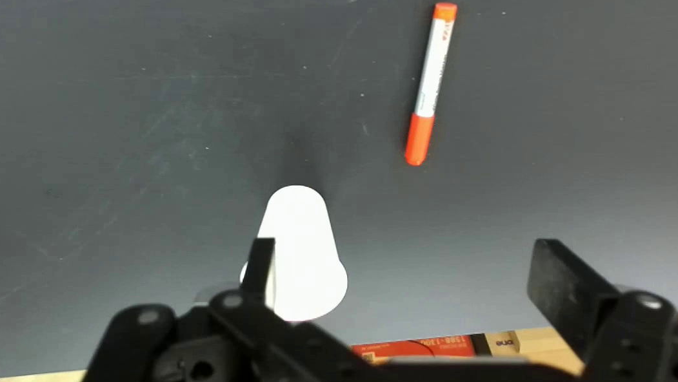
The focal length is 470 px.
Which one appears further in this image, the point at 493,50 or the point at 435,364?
the point at 493,50

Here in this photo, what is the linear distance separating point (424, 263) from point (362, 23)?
0.28m

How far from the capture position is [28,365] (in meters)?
0.61

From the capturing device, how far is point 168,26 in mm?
380

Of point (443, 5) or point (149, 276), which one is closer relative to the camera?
point (443, 5)

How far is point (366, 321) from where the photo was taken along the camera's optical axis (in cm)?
58.7

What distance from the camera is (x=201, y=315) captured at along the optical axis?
0.373 ft

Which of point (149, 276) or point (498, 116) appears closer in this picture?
point (498, 116)

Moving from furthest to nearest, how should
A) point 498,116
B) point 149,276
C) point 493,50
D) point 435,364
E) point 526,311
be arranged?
1. point 526,311
2. point 149,276
3. point 498,116
4. point 493,50
5. point 435,364

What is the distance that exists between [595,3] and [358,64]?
193mm

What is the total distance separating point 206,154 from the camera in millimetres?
446

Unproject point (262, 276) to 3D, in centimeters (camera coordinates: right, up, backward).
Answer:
(-2.1, -2.4, -12.8)

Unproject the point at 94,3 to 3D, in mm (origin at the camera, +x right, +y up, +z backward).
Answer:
(-192, 147, -368)

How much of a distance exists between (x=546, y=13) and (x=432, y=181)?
0.17 meters

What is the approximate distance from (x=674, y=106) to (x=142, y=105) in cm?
47.9

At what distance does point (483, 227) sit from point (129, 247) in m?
0.38

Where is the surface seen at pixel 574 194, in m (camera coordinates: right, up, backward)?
(0.239, -0.004, -0.494)

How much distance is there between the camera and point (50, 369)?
2.019 feet

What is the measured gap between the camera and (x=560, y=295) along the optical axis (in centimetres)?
14.4

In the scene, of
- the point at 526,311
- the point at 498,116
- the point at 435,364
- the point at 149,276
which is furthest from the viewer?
the point at 526,311

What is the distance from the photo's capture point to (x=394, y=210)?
1.619 ft

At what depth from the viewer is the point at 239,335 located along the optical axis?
0.332 ft

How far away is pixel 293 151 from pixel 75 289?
0.32m
